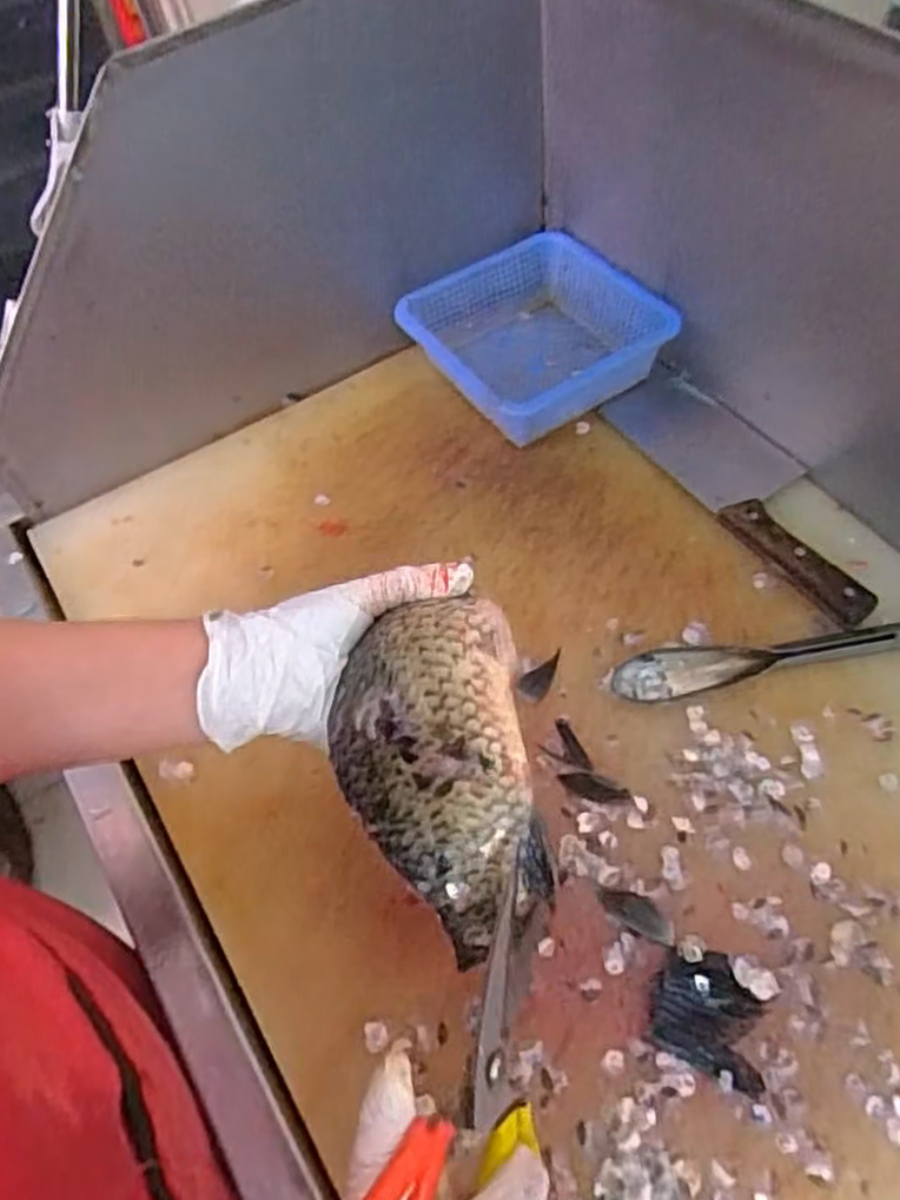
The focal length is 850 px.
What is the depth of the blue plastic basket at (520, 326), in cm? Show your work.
Opposite edges: (395, 308), (681, 326)
Physical span: about 24.7 cm
Span in the image = sqrt((681 - 395)^2 + (326 - 308)^2) = 287 px
Distance = focal length * physical span / span in the image = 850 * 24.7 / 287 = 73.2 cm
